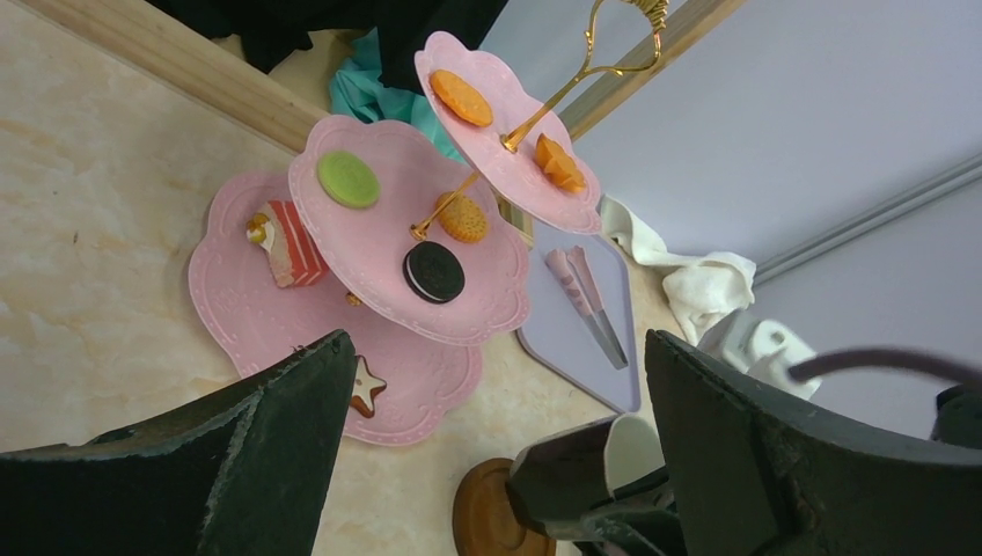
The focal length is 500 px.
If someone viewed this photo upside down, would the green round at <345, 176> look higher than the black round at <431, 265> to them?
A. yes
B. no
B. no
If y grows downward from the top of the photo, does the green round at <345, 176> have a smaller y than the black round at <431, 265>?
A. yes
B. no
A. yes
